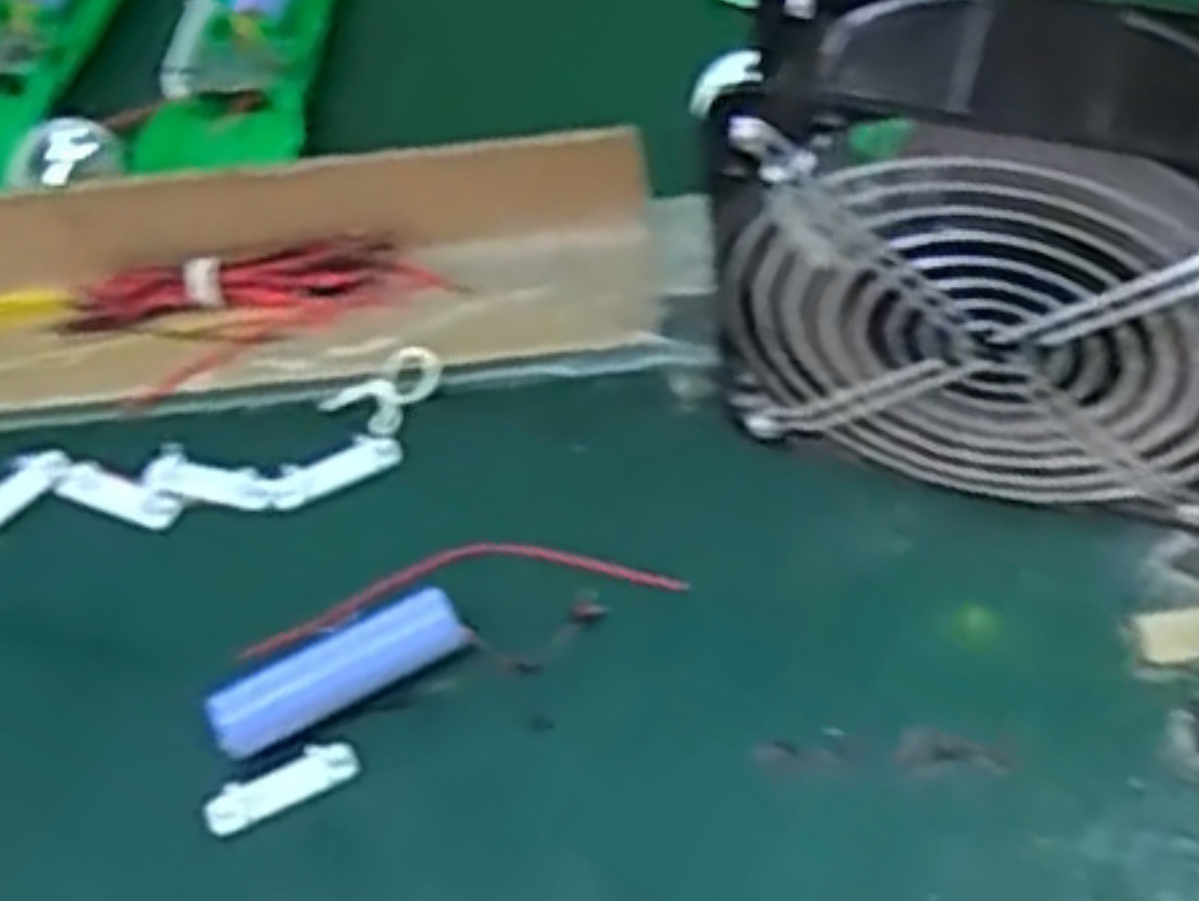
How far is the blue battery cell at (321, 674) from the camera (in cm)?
45.1
